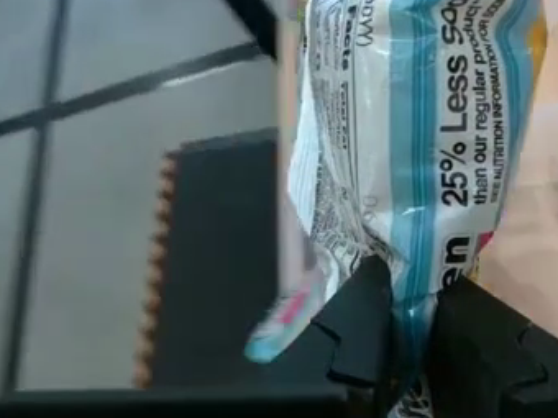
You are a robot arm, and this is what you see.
| the spot at pixel (x=263, y=166) camera depth | 53.9 in |
| viewer distance to the blue-edged noodle packet @ (x=417, y=69) | 3.1 in |
| measured distance the spot at pixel (x=550, y=407) to the spot at pixel (x=386, y=109) | 2.0 in |
| the spot at pixel (x=386, y=109) z-depth | 3.2 in |
| the spot at pixel (x=17, y=197) depth | 70.8 in |
| the spot at pixel (x=550, y=407) distance from lens | 1.8 in |
| the spot at pixel (x=33, y=254) observed depth | 66.0 in |
